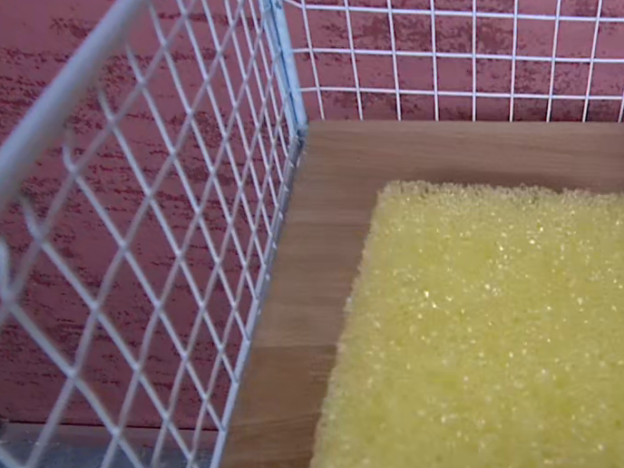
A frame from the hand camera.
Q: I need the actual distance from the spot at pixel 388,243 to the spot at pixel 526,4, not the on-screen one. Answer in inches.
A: It's about 9.3 inches.
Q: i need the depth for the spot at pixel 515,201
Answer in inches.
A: Around 5.6 inches.
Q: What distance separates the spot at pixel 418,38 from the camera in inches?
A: About 13.9 inches.
